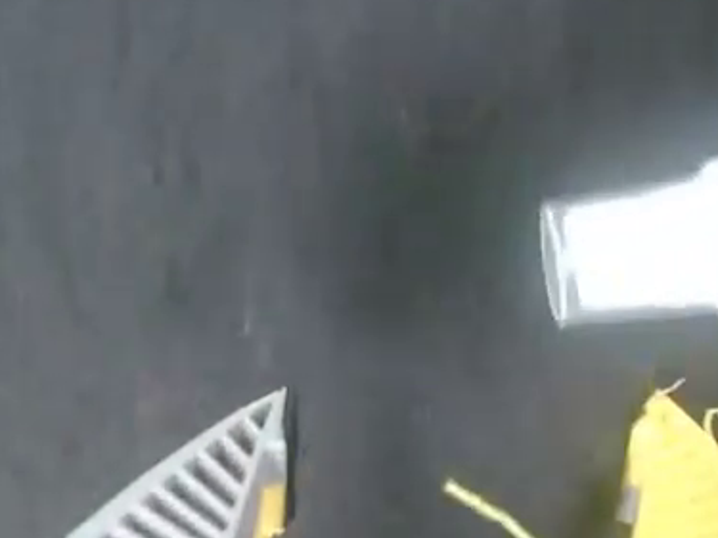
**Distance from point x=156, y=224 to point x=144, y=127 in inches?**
0.7 inches.

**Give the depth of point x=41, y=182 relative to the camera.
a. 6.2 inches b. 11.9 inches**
a

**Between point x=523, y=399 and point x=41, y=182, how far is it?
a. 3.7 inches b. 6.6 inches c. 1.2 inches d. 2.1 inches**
a

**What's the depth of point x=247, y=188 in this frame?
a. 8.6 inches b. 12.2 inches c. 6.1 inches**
c

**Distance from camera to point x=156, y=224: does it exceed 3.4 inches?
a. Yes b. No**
a

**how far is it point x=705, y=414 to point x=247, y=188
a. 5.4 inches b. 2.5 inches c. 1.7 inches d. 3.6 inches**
d

